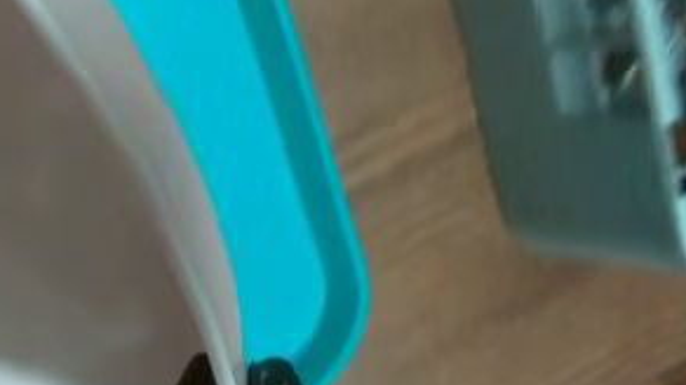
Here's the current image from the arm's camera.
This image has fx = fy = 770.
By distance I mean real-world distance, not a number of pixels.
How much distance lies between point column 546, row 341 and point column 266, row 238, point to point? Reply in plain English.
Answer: Looks like 16.8 cm.
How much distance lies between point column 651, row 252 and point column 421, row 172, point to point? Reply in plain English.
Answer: Looks like 10.4 cm.
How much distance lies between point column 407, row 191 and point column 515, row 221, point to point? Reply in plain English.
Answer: Looks like 5.8 cm.
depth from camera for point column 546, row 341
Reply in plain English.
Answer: That's 41.9 cm.
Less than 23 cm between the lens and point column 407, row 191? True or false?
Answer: false
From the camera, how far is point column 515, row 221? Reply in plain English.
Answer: 39.2 cm.
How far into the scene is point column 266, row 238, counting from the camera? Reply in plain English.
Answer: I'd say 34.0 cm.
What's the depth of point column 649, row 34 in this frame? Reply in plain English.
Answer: That's 29.3 cm.
